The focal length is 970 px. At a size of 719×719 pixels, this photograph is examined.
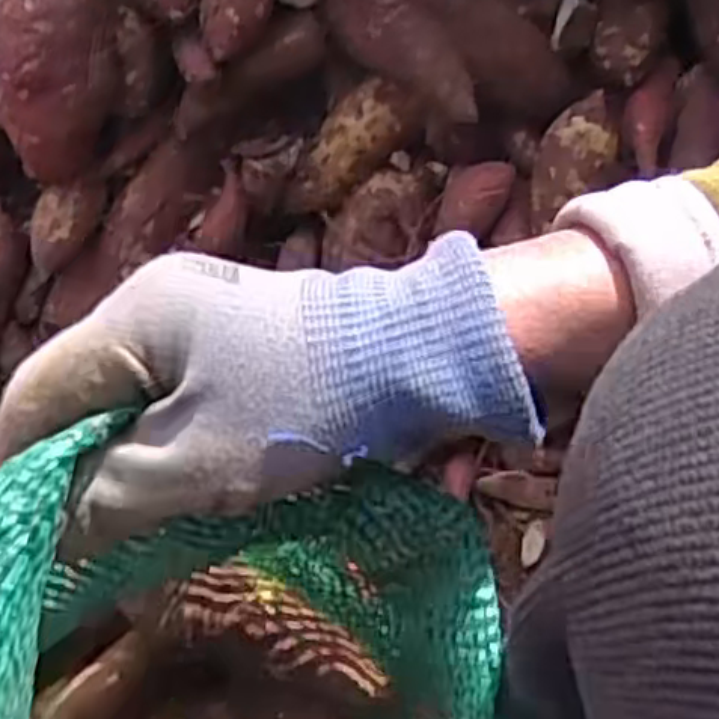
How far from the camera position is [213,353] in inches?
10.17

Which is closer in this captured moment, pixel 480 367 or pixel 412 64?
pixel 480 367

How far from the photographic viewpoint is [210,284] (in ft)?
0.873

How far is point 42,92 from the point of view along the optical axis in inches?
21.50

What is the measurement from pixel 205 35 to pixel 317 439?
38.1 cm

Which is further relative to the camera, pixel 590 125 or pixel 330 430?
pixel 590 125

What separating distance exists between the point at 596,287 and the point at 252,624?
20.5 centimetres

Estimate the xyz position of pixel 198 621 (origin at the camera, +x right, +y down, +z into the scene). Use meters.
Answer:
(-0.063, 0.102, 0.405)

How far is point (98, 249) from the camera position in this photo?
2.056 ft

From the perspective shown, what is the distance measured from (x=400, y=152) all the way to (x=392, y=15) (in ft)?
0.294

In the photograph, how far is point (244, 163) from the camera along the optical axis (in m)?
0.626

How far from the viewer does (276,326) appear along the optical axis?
262 millimetres

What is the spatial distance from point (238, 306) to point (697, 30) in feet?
1.360

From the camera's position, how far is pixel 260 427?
26.1cm

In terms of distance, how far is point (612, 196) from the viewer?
1.047 feet

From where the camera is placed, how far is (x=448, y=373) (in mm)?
272

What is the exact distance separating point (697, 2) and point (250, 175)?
0.970 feet

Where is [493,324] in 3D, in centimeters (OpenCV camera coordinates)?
(3.8, -1.0, 27.3)

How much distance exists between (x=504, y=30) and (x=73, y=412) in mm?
375

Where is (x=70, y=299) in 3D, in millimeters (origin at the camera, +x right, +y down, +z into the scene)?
(-187, -41, 638)
